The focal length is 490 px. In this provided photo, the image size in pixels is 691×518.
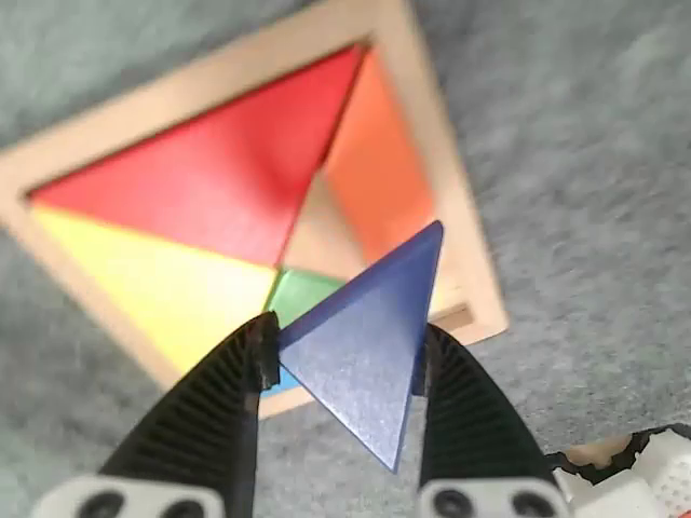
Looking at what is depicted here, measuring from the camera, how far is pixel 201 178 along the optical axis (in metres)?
0.144

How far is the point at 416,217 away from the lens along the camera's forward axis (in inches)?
6.16

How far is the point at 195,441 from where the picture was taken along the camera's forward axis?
0.085 meters

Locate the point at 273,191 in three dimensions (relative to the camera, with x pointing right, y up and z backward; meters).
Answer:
(-0.020, 0.019, -0.148)

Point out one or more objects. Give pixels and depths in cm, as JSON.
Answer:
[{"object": "square wooden tray", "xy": [451, 205], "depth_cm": 15.4}, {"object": "yellow triangle", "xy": [162, 286], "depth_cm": 16.7}, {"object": "red triangle", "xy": [205, 183], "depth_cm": 14.5}, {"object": "dark blue triangle", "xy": [363, 362], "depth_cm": 11.6}]

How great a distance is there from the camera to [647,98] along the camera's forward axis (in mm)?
143

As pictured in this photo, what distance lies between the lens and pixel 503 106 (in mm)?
143

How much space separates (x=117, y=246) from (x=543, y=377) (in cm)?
17.4

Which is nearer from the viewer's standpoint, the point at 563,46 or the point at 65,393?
the point at 563,46

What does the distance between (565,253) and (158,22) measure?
0.145 metres

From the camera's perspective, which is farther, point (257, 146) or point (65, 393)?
point (65, 393)

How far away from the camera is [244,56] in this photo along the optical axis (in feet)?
0.415

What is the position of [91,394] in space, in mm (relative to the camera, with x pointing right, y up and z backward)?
(-103, -58, -204)

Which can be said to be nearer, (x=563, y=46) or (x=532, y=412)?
(x=563, y=46)

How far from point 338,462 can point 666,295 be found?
0.521ft

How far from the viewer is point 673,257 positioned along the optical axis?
17.6cm

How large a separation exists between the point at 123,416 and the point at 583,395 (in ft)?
0.659

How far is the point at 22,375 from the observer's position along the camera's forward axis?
0.636 ft
